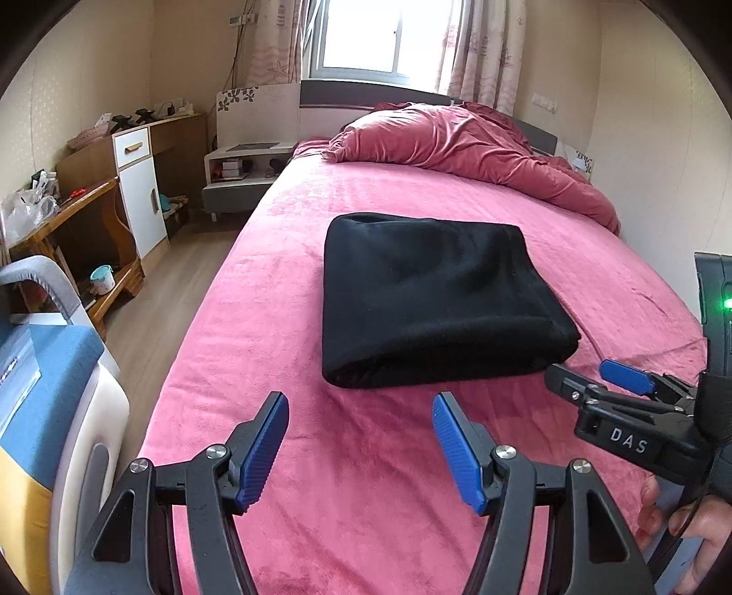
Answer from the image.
between point column 291, row 153 and point column 501, row 364 which is further from camera
Answer in a sentence. -> Point column 291, row 153 is the farther one.
between point column 509, row 178 and point column 280, row 131 which is further from camera
Answer in a sentence. -> Point column 280, row 131 is the farther one.
between point column 496, row 180 and point column 297, row 153 which is further from camera
Answer in a sentence. -> Point column 297, row 153 is the farther one.
